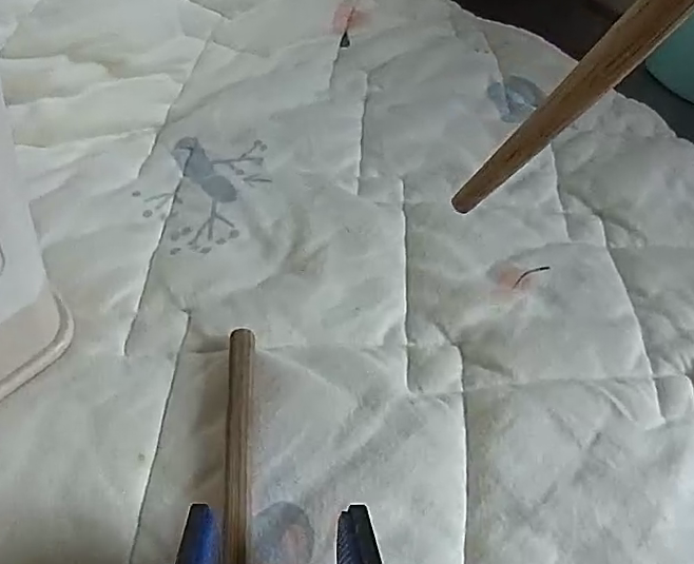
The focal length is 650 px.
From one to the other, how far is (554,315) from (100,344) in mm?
135

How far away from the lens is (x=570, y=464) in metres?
0.161

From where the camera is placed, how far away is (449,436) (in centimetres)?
16.3

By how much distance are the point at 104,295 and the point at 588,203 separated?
176 millimetres

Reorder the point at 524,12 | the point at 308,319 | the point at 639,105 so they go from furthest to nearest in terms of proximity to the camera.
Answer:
1. the point at 524,12
2. the point at 639,105
3. the point at 308,319

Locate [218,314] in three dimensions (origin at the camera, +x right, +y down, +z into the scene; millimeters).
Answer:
(-36, 9, 181)

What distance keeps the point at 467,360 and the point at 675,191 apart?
0.141 metres

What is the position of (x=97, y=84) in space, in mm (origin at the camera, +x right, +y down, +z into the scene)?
(-89, -74, 218)

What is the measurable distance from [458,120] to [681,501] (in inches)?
6.70

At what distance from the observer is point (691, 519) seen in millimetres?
153

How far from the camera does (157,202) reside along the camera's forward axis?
210 millimetres

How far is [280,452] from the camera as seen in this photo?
0.154 m

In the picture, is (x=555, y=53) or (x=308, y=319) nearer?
(x=308, y=319)

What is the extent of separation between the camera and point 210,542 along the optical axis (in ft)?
0.351

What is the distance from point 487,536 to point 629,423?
0.191 ft

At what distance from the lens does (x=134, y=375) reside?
6.48 inches

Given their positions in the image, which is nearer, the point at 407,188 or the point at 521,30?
the point at 407,188

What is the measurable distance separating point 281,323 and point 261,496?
0.172ft

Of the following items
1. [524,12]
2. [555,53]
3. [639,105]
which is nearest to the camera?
[639,105]

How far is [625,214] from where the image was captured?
236mm

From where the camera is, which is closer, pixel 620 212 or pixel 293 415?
pixel 293 415

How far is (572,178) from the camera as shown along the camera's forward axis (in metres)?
0.247

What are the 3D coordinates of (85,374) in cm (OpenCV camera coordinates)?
(-6.9, 2.4, 16.3)
